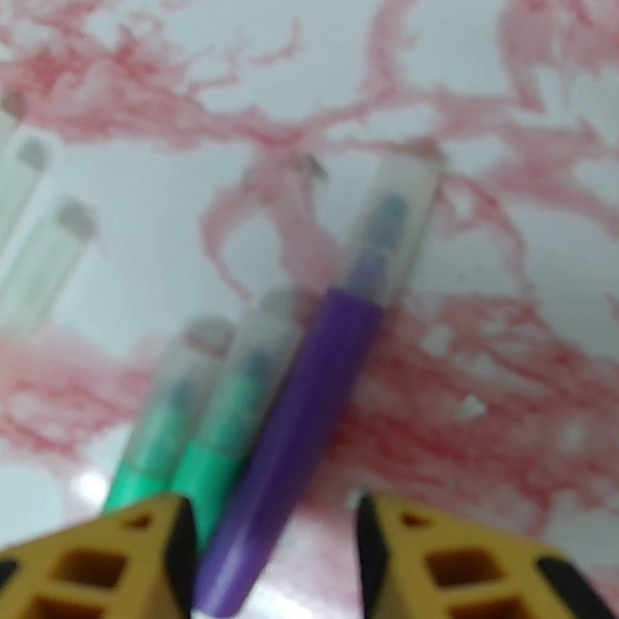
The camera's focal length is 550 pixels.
the 3d offset from hand to the purple pen located at <309, 385> in hand frame
Right 6 mm, up 1 mm, forward 40 mm.
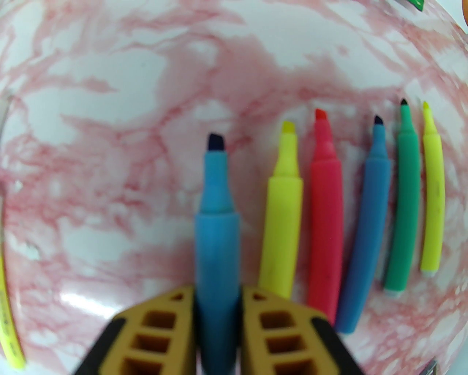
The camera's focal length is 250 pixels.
the 3d offset from hand to the uncapped blue pen located at <215, 205> in hand frame
(A) left 3 mm, up 42 mm, forward 7 mm (B) left 3 mm, down 42 mm, forward 7 mm
A
